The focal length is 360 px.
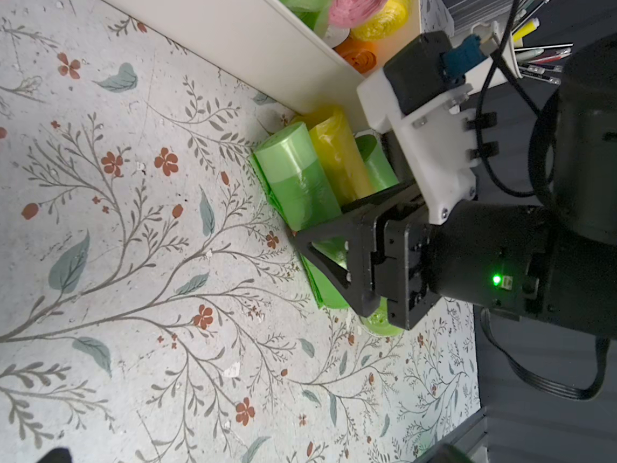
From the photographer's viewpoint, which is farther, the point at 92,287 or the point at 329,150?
the point at 329,150

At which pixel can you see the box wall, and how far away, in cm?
(236, 15), 20.7 cm

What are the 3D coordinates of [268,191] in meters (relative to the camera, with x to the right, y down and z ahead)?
(-0.034, -0.029, 0.289)

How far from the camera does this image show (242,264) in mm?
260

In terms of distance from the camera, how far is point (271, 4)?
0.200 metres

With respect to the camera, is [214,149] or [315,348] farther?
[315,348]

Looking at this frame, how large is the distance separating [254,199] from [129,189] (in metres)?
0.104

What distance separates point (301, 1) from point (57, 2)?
0.545ft

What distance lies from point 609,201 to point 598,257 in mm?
36

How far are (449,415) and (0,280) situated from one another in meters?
0.602

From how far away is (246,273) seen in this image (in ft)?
0.859

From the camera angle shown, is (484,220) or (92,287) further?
(484,220)

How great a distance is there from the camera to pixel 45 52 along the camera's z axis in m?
0.168

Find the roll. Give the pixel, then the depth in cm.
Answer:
[294, 183], 27.0 cm

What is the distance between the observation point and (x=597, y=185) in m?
0.149

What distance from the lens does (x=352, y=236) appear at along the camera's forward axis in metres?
0.220

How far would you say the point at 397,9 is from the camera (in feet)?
1.096

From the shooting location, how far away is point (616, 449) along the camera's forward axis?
62.2 centimetres

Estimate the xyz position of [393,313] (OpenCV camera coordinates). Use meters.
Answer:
(0.048, 0.046, 0.222)
